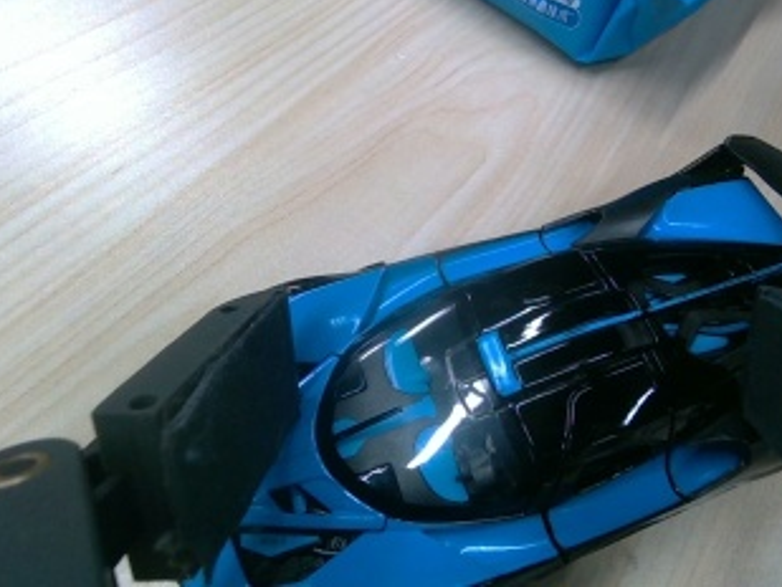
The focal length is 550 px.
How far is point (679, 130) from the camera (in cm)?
17.9
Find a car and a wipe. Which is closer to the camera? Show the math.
Car: at (520, 421), depth ~ 9.3 cm
Wipe: at (598, 16), depth ~ 17.4 cm
Comparison: 9.3 < 17.4
Answer: car
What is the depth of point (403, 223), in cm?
15.1
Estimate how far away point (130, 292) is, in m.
0.135
